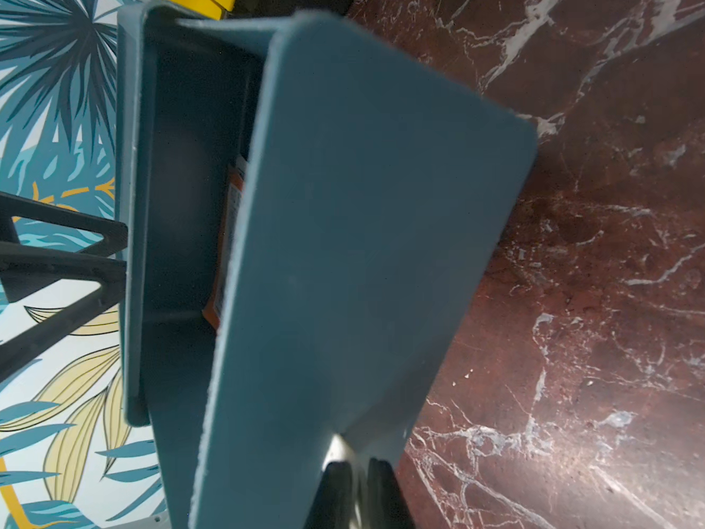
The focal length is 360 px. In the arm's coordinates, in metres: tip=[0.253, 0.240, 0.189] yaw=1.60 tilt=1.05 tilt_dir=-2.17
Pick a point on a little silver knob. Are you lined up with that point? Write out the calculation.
Little silver knob: at (339, 450)
Spot straight below the gripper: (623, 390)
Gap right in the image ≈ -0.006 m
Gap up in the image ≈ 0.006 m (measured parallel to the ground, though from here the point appears below the landing spot)
Image right, in the arm's axes = (cos(yaw), sin(yaw)) = (cos(1.60), sin(1.60)) = (-0.029, 1.000)
Image up, in the arm's axes = (-sin(yaw), cos(yaw)) = (-1.000, -0.029)
Move = gap right × image right + gap up × image up = -0.006 × (-0.029, 1.000) + 0.006 × (-1.000, -0.029) = (-0.006, -0.006) m
Target = tip + move = (0.253, 0.240) + (-0.006, -0.006) = (0.247, 0.234) m
Distance to move = √((-0.006)² + (-0.006)²) = 0.008 m
Lined up (within 0.02 m)? 0.008 < 0.02, so yes
